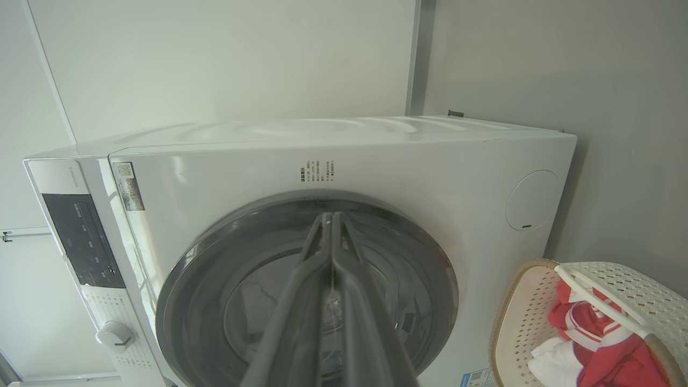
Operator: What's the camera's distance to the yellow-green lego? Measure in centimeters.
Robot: This image doesn't seem to have a yellow-green lego in it.
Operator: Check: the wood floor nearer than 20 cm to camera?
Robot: I'd need a view that shows the wood floor, and this one doesn't.
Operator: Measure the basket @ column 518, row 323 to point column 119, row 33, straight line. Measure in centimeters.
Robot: About 126.0 cm, straight-line.
